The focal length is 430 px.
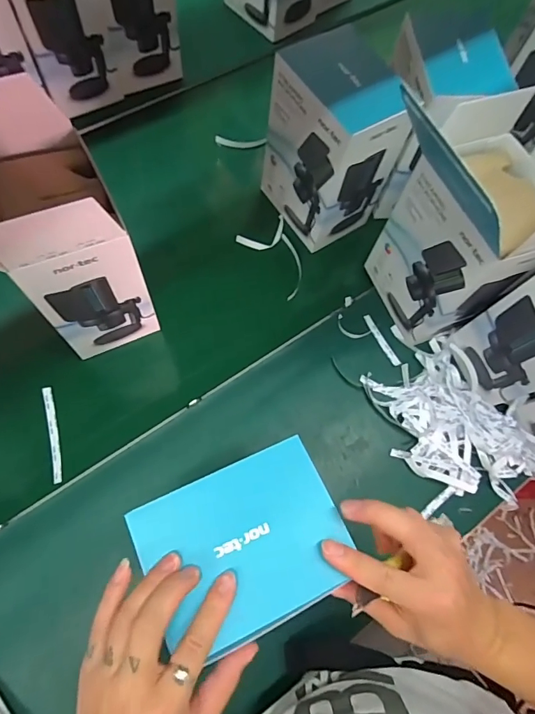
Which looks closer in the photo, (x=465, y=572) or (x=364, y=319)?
(x=465, y=572)

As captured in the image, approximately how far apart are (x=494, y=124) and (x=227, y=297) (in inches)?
28.59

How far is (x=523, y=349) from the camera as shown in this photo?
0.517m

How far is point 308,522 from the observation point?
32.5cm

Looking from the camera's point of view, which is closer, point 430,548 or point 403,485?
point 430,548

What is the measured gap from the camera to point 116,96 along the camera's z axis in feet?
2.433

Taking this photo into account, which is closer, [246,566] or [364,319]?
[246,566]

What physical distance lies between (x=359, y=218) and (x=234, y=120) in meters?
0.456

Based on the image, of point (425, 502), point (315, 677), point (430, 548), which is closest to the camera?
point (430, 548)

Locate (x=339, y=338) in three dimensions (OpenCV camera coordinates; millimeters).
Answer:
(106, -28, 642)

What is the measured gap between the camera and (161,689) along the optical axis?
26.6 cm

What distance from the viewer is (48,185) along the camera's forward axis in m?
0.436

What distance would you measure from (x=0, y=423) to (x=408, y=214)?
64.3 centimetres

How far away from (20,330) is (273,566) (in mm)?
547

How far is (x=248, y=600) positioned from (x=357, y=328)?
433 mm

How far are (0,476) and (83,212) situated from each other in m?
0.476

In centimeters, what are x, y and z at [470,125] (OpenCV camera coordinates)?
(21.4, -24.5, 45.9)

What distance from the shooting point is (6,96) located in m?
0.398

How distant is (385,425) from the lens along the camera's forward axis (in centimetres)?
60.8

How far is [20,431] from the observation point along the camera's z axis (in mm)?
663

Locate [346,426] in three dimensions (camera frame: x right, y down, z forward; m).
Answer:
(0.109, 0.096, 0.602)

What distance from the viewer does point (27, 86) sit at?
401mm

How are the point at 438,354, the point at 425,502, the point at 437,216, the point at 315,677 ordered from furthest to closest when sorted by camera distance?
the point at 438,354, the point at 425,502, the point at 437,216, the point at 315,677
